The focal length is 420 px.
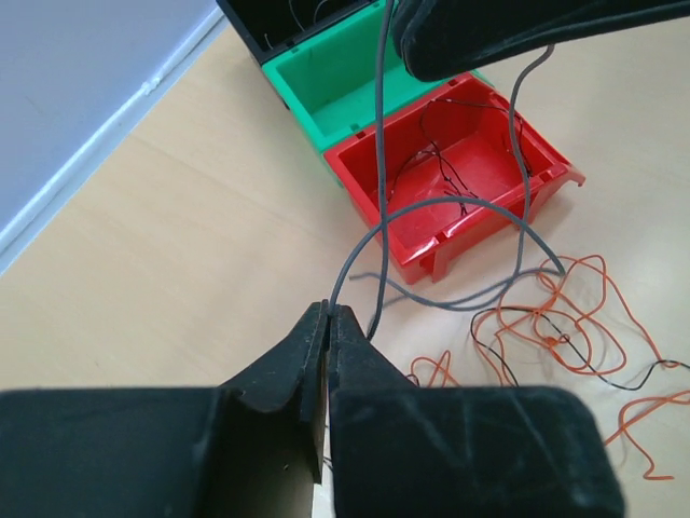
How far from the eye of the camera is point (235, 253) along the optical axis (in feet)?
1.339

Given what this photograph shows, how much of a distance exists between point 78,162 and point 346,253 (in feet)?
1.139

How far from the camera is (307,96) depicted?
0.435 m

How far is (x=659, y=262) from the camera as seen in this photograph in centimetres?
34.4

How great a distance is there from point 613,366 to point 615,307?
1.89 inches

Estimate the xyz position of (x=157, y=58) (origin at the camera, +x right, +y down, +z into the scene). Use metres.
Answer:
(-0.238, -0.258, 0.523)

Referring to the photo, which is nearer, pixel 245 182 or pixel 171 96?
pixel 245 182

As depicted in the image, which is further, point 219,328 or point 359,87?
point 359,87

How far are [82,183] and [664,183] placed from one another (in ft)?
1.955

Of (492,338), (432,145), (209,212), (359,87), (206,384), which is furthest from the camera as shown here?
(359,87)

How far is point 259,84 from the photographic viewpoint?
48.7 centimetres

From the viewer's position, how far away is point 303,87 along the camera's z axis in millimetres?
424

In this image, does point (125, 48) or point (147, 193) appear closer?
point (147, 193)

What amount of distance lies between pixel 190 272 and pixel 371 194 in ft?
0.626

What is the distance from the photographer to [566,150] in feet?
1.295

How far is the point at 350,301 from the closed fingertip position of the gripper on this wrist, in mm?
223

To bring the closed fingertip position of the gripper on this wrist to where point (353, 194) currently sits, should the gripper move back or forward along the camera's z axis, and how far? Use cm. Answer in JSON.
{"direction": "forward", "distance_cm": 17.4}

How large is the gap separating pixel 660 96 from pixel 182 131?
1.624 ft

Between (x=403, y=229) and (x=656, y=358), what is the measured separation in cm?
22.2

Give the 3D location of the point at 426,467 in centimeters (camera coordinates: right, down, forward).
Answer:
(0.6, 1.5, 3.0)

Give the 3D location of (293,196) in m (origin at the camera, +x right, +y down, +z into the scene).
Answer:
(-0.054, -0.068, 0.422)

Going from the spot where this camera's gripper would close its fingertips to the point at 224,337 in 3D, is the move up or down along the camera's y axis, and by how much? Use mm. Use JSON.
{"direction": "down", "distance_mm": 48}

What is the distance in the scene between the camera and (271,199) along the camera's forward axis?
42.5 cm

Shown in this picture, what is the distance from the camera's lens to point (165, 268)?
41.4 centimetres

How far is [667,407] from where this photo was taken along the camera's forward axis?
30.5 cm

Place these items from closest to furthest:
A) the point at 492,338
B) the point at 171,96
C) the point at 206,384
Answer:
1. the point at 492,338
2. the point at 206,384
3. the point at 171,96

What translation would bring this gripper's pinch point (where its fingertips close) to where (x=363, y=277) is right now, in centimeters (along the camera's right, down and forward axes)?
(2.0, -0.5, 22.8)
